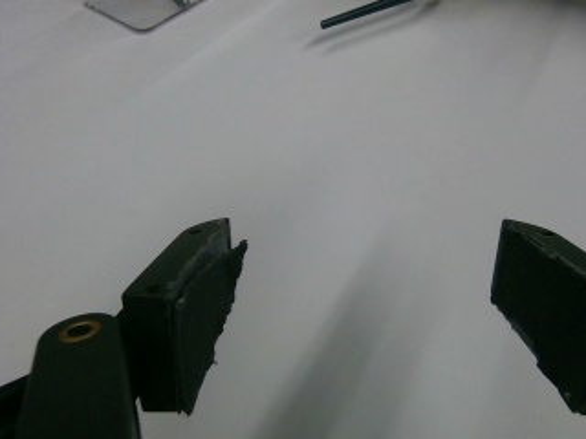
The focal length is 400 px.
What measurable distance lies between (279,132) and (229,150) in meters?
0.030

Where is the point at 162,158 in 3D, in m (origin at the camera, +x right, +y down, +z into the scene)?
(-0.067, -0.032, 0.210)

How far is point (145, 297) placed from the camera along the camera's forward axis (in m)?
0.068

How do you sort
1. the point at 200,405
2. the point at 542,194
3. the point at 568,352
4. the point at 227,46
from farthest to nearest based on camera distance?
the point at 227,46 > the point at 542,194 > the point at 200,405 > the point at 568,352

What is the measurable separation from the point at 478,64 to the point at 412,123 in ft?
0.279

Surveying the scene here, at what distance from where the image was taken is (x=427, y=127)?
9.06 inches

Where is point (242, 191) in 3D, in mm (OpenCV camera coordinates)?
(-24, -14, 200)

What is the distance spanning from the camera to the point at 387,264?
18.0 cm

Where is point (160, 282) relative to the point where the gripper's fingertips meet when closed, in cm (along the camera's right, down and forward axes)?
(-4.4, 0.5, -3.9)

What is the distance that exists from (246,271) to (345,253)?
0.046 m

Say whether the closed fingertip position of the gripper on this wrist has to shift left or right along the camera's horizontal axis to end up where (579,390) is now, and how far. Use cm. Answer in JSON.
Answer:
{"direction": "right", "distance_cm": 3.2}

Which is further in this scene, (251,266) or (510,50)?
(510,50)

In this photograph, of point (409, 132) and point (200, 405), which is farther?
point (409, 132)

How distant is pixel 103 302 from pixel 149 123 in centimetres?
10.2

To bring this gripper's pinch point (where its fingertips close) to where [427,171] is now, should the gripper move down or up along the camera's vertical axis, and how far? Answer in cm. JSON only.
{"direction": "up", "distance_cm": 3.3}

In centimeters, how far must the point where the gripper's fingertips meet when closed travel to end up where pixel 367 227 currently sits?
8.1

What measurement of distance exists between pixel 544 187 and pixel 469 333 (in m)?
0.104

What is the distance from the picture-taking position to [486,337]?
163 mm

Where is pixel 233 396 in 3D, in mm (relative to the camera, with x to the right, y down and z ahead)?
(-22, 65, 149)

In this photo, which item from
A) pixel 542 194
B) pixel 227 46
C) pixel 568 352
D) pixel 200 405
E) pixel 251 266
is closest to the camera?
pixel 568 352

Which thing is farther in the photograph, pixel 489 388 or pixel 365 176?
pixel 365 176

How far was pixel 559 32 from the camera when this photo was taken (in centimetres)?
29.5

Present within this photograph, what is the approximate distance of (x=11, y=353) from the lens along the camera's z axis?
0.156 metres

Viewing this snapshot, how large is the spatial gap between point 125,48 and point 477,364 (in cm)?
26.5

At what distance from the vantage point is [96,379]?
2.25 inches

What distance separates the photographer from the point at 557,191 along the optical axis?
20.8 centimetres

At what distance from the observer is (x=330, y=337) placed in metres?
0.161
